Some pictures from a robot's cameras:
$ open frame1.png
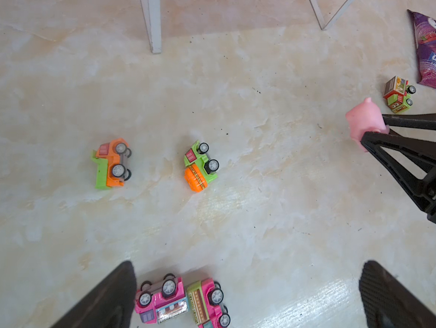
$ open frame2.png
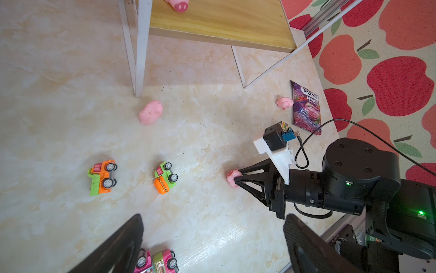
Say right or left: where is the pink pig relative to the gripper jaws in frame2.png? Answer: left
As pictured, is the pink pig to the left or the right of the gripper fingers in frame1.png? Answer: right
